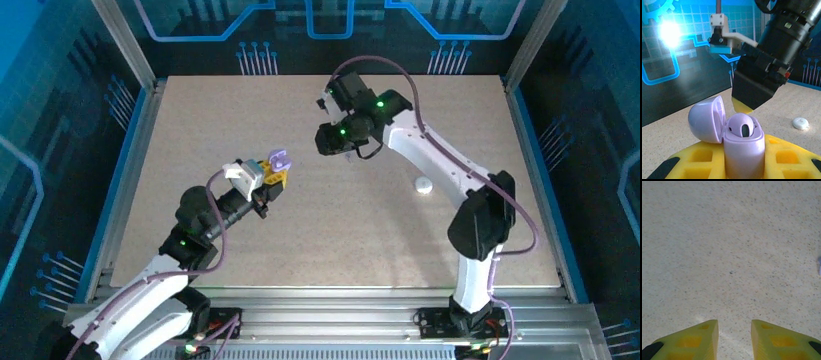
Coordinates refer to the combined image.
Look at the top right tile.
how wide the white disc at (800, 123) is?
2.0 inches

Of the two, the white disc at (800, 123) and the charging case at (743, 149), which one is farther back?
the white disc

